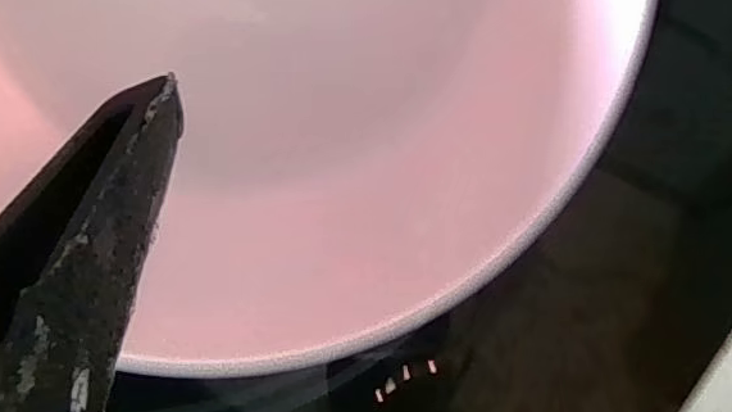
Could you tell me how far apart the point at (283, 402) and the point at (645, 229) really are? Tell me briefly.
Close to 89 millimetres.
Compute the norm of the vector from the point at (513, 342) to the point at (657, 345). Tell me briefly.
Estimated: 34 millimetres.
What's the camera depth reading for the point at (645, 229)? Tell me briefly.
I'd estimate 183 millimetres.
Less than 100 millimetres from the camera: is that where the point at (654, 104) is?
No.
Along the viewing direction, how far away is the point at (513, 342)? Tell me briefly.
Approximately 191 millimetres.
